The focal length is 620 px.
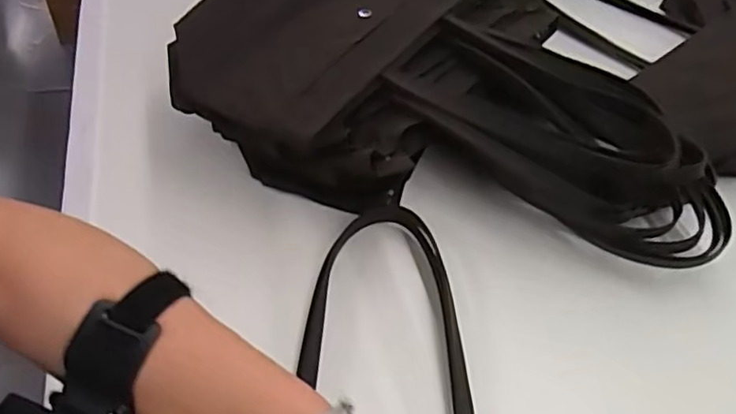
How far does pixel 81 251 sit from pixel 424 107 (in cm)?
40.6

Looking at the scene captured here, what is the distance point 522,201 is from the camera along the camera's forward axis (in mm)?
669

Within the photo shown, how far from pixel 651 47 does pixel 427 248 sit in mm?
479

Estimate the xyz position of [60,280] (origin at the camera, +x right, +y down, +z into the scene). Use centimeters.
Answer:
(-14.7, 3.5, 29.1)

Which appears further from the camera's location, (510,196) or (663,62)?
(663,62)

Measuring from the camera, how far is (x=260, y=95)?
589 mm

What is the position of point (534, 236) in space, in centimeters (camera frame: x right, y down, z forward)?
(17.6, 2.9, 68.7)

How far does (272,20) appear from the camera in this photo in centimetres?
66.1

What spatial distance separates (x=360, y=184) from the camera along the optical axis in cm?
61.1

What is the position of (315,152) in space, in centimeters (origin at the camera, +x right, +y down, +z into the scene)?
(-5.2, -5.3, 59.4)

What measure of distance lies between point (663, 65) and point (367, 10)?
1.401ft

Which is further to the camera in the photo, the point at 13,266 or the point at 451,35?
the point at 451,35

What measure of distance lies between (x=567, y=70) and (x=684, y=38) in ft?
0.967

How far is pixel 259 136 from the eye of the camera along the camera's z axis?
60.3 cm

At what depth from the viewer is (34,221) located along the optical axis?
0.309m

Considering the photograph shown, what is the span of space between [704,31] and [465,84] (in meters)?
0.423

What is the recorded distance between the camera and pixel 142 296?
30.1 centimetres

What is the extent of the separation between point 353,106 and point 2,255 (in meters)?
0.390

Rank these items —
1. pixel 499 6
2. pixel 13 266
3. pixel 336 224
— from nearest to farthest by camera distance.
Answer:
pixel 13 266 < pixel 336 224 < pixel 499 6

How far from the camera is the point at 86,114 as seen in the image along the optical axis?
0.737 meters

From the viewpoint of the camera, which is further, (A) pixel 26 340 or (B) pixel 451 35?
(B) pixel 451 35

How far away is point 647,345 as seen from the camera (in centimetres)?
68.3

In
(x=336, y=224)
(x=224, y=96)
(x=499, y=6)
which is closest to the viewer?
(x=224, y=96)
